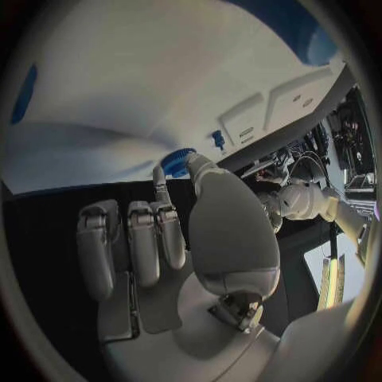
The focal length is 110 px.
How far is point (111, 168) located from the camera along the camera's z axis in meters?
0.112

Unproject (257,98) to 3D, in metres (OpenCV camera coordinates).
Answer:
(0.071, -0.075, 0.081)

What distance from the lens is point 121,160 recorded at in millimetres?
107

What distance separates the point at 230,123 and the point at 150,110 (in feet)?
0.287

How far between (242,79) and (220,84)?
0.020 meters

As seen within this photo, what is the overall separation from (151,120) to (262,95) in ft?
0.367

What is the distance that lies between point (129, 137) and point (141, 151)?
0.027 metres

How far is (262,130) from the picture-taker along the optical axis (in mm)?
162

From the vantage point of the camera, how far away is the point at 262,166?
125.7 cm

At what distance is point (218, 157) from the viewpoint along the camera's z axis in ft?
0.807

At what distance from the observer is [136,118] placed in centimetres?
6.4

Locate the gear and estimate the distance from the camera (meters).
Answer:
(177,161), 0.146 meters

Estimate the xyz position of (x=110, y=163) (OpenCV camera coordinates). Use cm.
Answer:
(-8.7, -2.4, 10.1)

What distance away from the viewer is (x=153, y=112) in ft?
0.219

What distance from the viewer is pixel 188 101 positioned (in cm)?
7.3

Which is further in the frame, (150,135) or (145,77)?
(150,135)

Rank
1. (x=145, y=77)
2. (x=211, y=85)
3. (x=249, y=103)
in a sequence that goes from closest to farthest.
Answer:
(x=145, y=77)
(x=211, y=85)
(x=249, y=103)

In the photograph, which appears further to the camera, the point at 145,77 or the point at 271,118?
the point at 271,118
